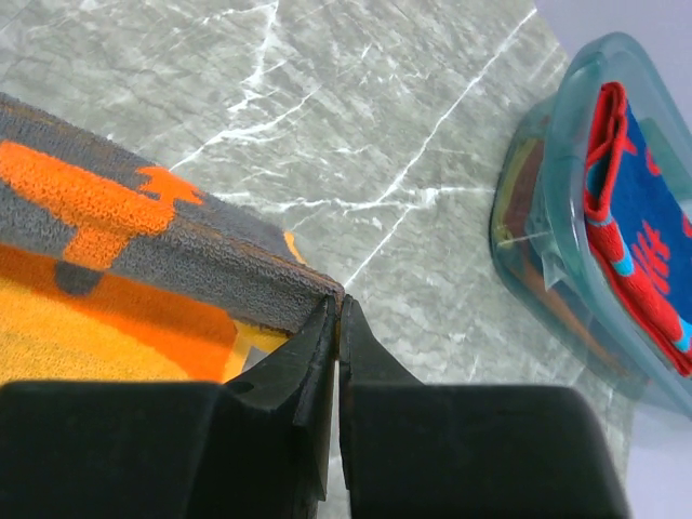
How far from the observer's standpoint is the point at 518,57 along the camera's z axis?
0.40 m

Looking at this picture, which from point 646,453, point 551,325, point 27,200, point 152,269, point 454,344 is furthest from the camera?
point 646,453

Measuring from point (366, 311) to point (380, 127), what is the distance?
0.402 feet

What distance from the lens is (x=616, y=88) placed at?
30.3 cm

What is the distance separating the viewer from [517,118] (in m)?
0.38

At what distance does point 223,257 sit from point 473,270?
229mm

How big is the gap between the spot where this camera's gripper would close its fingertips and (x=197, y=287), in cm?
4.8

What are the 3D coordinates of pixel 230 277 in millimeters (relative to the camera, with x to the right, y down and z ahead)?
(-41, 7, 140)

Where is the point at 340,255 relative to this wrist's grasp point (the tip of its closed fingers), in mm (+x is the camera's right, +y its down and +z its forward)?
(-3, -19, 104)

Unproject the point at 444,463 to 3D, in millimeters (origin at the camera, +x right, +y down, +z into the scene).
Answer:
(6, 15, 30)

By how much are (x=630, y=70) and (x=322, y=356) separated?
15.48 inches

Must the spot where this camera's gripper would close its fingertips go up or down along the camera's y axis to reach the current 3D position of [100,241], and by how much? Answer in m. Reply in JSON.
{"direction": "up", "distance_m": 0.023}

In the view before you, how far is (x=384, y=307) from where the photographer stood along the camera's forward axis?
0.27 metres

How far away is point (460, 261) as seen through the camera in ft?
1.04

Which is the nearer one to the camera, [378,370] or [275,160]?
[378,370]

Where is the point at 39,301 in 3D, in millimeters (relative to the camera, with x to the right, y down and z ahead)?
(-123, 17, 165)

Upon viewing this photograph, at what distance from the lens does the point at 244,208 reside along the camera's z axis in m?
0.22

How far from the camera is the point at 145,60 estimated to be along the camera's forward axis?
19.9 cm

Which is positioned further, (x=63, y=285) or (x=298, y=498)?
(x=63, y=285)

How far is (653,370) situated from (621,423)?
18.4cm

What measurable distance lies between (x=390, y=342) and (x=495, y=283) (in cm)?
11.8

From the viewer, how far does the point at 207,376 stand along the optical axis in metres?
0.20

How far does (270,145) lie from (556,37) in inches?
14.78

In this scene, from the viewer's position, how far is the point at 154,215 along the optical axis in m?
0.12

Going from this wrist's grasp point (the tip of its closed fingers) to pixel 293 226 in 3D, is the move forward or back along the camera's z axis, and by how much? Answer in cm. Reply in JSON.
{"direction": "forward", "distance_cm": 8.8}

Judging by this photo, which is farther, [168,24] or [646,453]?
[646,453]

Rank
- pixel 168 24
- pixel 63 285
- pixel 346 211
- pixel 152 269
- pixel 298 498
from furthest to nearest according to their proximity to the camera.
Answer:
pixel 346 211 → pixel 168 24 → pixel 63 285 → pixel 152 269 → pixel 298 498
